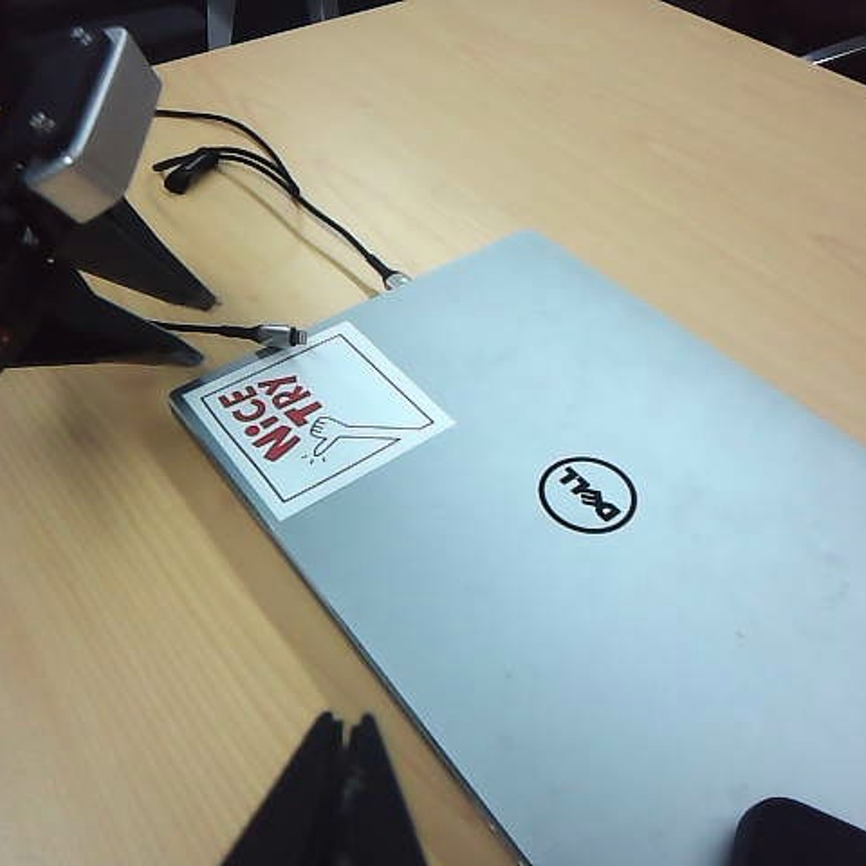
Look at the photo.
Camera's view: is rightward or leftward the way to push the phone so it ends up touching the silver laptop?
Leftward
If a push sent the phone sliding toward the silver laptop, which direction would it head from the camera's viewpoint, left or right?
Left
